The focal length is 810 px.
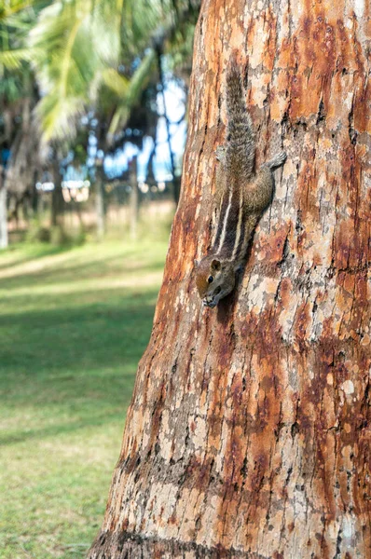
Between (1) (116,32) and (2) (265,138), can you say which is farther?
(1) (116,32)

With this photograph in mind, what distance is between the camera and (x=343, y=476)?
95.2 inches

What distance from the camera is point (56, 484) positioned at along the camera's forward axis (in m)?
4.69

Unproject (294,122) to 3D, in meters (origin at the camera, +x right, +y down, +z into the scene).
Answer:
(0.35, -0.51, 2.61)

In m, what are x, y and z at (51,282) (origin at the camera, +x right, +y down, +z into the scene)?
(-2.53, 0.06, 15.27)

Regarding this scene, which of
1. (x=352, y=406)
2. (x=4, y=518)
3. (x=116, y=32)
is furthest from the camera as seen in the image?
(x=116, y=32)

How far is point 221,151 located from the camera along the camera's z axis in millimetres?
2680

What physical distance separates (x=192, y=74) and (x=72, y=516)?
2.47m

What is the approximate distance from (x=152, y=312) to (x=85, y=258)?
767 cm

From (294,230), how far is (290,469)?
74cm

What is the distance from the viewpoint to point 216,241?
8.90ft

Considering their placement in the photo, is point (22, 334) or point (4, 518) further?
point (22, 334)

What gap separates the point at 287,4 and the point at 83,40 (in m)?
12.7

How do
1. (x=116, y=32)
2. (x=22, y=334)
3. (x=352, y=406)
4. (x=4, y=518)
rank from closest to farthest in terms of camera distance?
(x=352, y=406), (x=4, y=518), (x=22, y=334), (x=116, y=32)

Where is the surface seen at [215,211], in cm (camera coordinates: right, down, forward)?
(10, -24, 278)

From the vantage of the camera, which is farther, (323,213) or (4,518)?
(4,518)

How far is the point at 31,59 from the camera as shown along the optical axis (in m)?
15.3

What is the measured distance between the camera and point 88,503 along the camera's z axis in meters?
4.44

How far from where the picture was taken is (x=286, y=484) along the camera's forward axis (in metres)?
2.44

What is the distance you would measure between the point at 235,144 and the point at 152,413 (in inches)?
37.6

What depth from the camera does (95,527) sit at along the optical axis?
162 inches

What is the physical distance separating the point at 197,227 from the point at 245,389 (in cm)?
63

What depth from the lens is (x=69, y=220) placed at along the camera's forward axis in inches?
866
